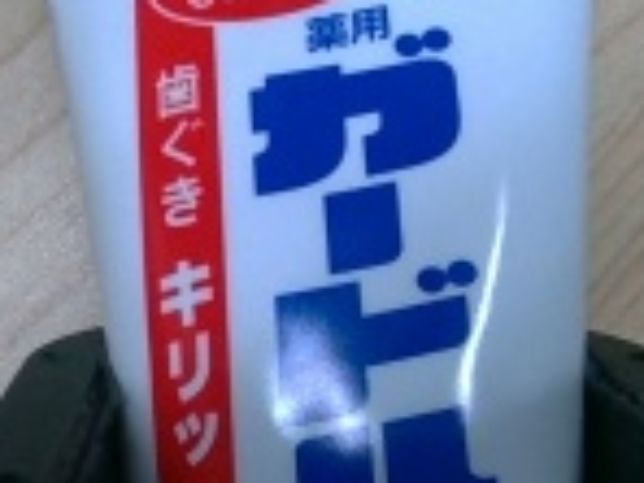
lens-to-spot at pixel x=554, y=93 distance	97mm
deeper of the spot at pixel x=28, y=32 and the spot at pixel x=615, y=411	The spot at pixel x=28, y=32
camera-to-white toothpaste tube at pixel x=358, y=302 distance	86mm
camera depth of the spot at pixel x=580, y=385	82mm
range to the spot at pixel x=332, y=398	83mm
camera depth of the spot at pixel x=519, y=124	95mm
real distance the white toothpaste tube at pixel x=358, y=302 to the spot at pixel x=332, y=398	9mm
line length the spot at pixel x=554, y=93 to the spot at pixel x=519, y=124	6mm
